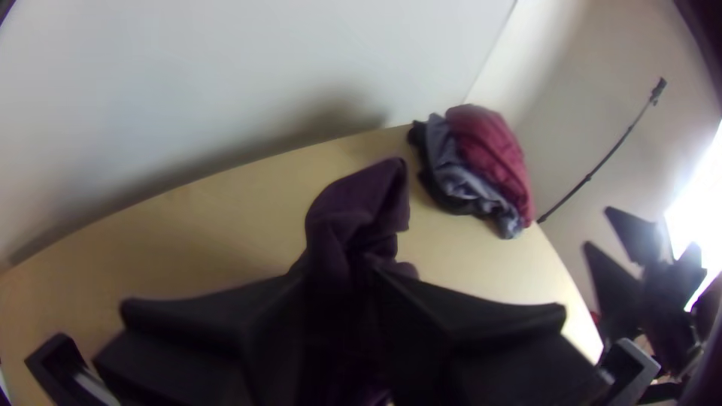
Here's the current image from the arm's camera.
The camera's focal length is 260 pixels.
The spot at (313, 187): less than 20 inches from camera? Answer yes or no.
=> Yes
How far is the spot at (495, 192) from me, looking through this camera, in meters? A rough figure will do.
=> 0.40 meters
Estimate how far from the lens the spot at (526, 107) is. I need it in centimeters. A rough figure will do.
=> 114 centimeters
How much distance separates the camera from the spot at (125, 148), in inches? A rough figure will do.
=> 13 inches
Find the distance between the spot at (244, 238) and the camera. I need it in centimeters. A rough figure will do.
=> 33 centimeters
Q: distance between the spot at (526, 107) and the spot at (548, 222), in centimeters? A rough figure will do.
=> 66 centimeters
